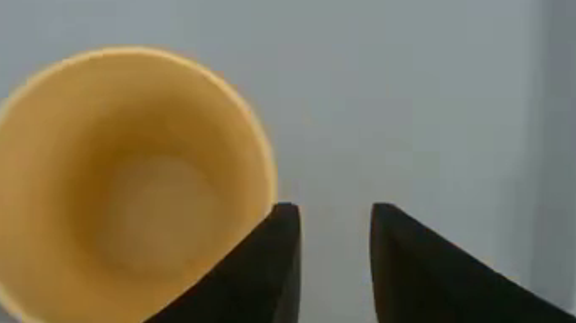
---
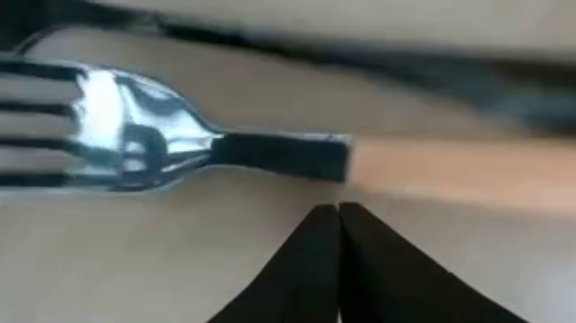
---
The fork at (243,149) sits 10.2 cm from the camera.
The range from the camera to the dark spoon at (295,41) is 9.9 cm.
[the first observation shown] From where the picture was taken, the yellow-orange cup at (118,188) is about 23.0 cm away.
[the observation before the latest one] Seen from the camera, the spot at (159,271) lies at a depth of 23.0 cm.
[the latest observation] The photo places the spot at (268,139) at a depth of 10.2 cm.
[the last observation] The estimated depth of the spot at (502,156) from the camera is 10.4 cm.
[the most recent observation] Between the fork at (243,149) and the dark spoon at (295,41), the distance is 2.2 cm.
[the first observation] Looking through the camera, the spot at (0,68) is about 23.8 cm away.
